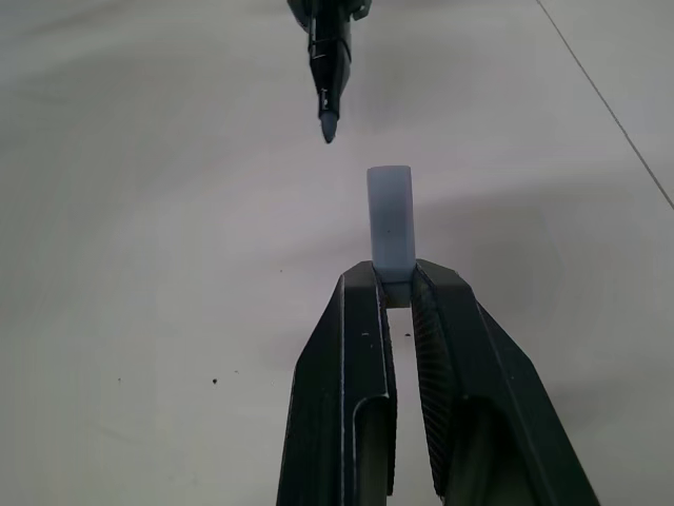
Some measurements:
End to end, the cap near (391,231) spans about 3 cm.
